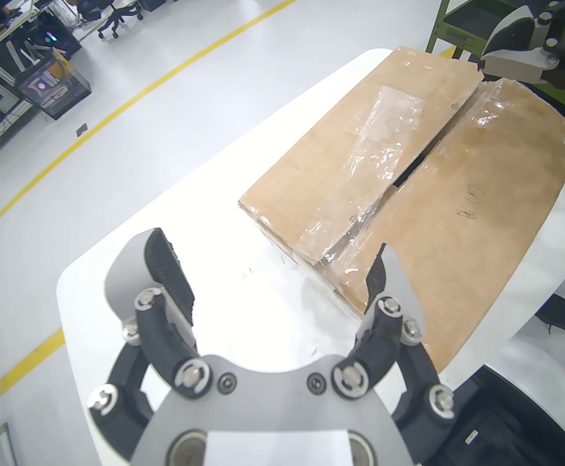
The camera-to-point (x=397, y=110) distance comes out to 0.235 m.
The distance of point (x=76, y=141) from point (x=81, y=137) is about 0.062 m.
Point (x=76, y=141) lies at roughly 1.673 m from the camera.
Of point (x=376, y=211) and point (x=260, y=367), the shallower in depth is point (x=376, y=211).
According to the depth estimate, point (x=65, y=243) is 1.317 m from the camera.
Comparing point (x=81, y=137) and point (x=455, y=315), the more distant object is point (x=81, y=137).
